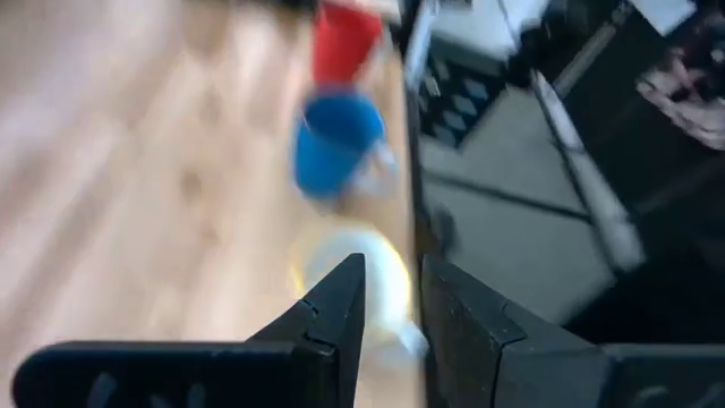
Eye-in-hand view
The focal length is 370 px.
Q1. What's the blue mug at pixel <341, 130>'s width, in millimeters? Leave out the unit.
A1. 91

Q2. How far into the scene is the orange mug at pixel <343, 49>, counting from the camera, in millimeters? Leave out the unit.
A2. 460

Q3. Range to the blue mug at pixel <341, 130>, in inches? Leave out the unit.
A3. 15.9

